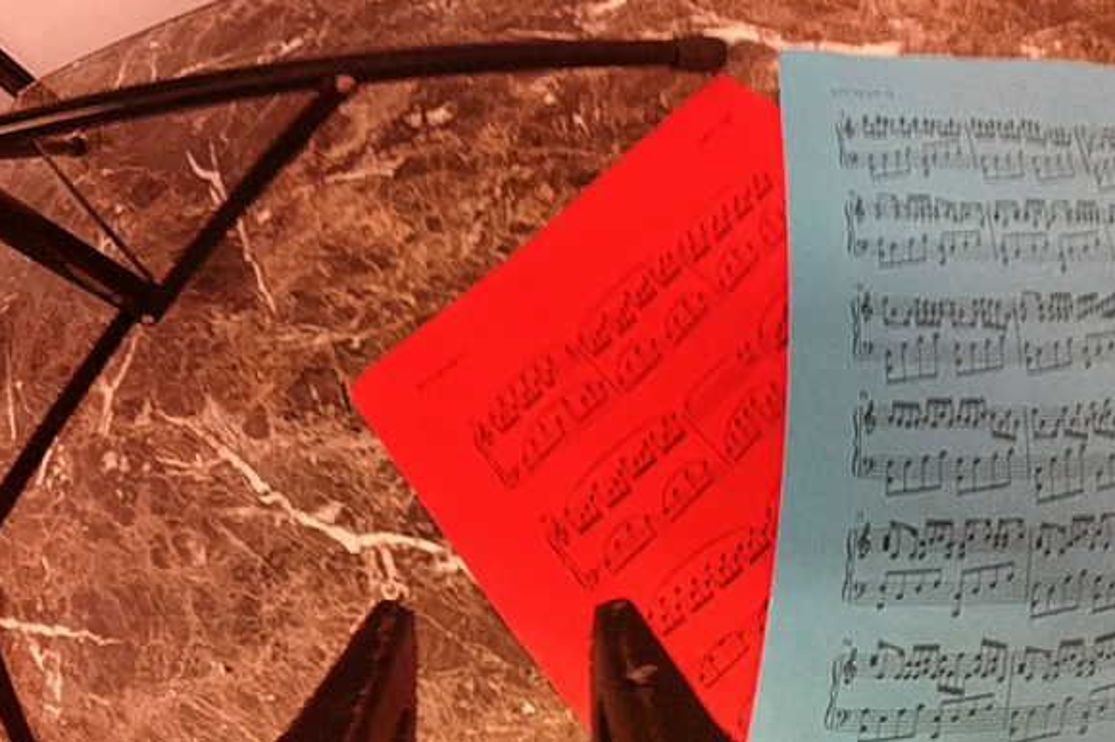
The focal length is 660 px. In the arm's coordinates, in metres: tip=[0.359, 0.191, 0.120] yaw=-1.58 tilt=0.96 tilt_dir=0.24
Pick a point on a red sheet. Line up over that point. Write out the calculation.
Red sheet: pixel (581, 418)
Where the gripper would land: (628, 612)
Gap right in the image ≈ -0.014 m
Gap up in the image ≈ 0.069 m
Image right, in the arm's axes = (cos(yaw), sin(yaw)) = (cos(-1.58), sin(-1.58)) = (-0.009, -1.000)
Image up, in the arm's axes = (-sin(yaw), cos(yaw)) = (1.000, -0.009)
Move = gap right * image right + gap up * image up = -0.014 * (-0.009, -1.000) + 0.069 * (1.000, -0.009) = (0.069, 0.013) m
Goal = tip + move = (0.359, 0.191) + (0.069, 0.013) = (0.428, 0.204) m
Length of the move = sqrt(0.069^2 + 0.013^2) = 0.070 m
Lined up already (within 0.02 m)? 0.070 >= 0.02, so no
